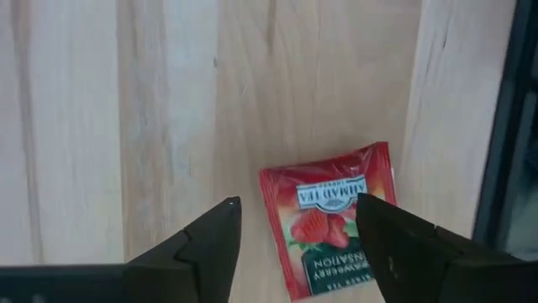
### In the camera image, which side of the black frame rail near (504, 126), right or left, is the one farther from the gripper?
right

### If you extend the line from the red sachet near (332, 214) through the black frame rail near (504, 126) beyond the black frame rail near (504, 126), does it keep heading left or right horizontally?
right

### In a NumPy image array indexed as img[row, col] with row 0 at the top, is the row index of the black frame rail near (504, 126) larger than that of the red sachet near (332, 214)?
no

